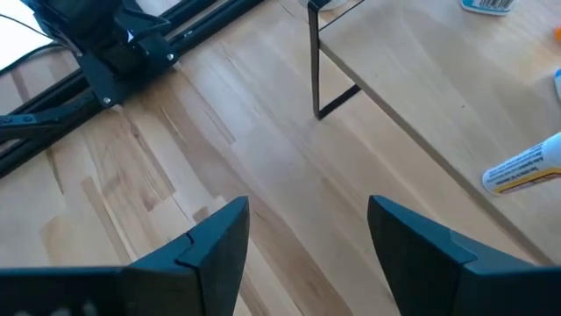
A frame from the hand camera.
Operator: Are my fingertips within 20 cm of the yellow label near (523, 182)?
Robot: yes
